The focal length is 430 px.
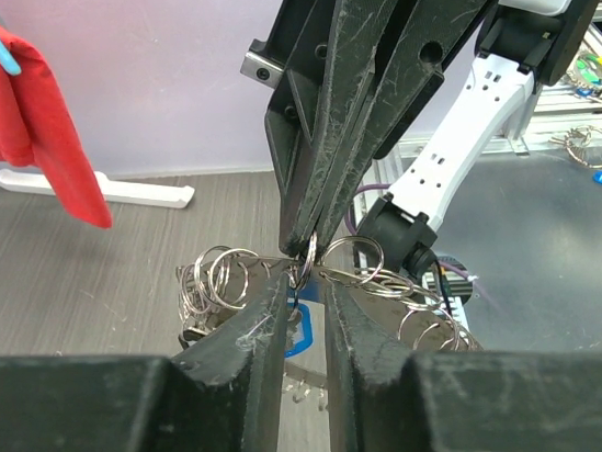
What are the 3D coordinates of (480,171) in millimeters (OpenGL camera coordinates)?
(300, 90, -711)

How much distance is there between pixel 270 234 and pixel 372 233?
0.223m

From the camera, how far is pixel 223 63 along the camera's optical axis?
670 mm

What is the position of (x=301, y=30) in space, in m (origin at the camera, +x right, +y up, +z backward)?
(0.000, 0.083, -0.183)

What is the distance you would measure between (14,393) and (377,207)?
465 mm

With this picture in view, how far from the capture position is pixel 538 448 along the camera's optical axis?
0.100ft

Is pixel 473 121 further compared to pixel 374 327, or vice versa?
pixel 473 121

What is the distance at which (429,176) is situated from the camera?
46.7cm

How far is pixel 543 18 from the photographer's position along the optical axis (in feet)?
1.389

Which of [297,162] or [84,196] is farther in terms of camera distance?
[84,196]

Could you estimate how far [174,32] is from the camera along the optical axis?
2.083 ft

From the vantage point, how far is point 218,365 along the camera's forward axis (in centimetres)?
7.3

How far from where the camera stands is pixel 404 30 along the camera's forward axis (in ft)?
0.461

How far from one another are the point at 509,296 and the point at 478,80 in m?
0.281

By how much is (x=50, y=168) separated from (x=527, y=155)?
716 mm

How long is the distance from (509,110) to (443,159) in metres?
0.086

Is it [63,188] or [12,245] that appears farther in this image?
[12,245]

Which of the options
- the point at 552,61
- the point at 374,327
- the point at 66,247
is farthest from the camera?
the point at 66,247

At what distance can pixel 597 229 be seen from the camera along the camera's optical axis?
2.015 feet

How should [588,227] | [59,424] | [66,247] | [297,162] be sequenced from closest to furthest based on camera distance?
[59,424] < [297,162] < [588,227] < [66,247]

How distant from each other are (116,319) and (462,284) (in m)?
0.472

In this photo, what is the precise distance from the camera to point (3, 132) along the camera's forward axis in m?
0.420

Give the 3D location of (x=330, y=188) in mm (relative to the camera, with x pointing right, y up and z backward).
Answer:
(10, 12, -143)
